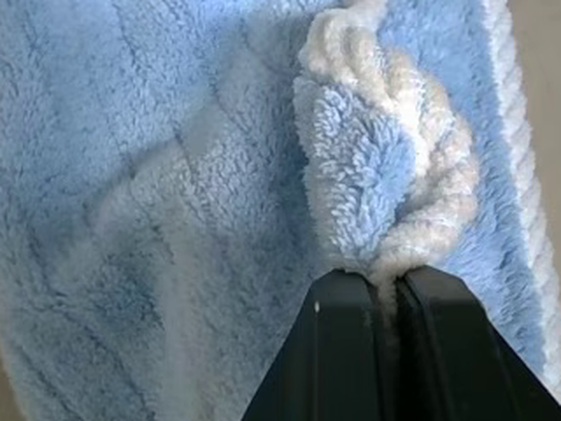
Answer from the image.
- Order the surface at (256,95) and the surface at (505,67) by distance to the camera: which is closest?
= surface at (256,95)
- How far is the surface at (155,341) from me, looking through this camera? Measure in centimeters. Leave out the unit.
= 11.6
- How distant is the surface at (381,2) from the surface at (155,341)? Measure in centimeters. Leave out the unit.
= 7.6
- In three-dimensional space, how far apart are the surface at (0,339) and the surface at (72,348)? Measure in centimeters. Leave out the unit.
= 1.5
